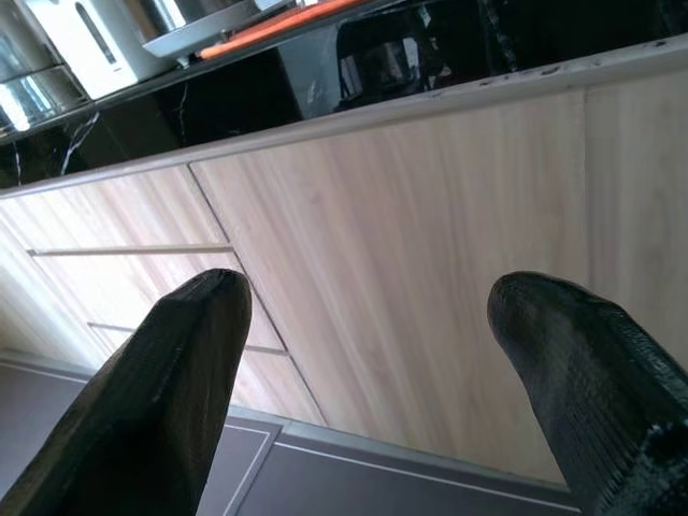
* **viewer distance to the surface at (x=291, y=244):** 0.595 meters
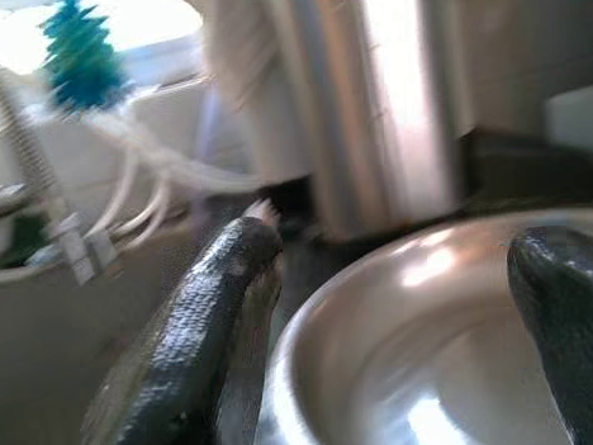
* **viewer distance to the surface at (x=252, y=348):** 0.074 meters
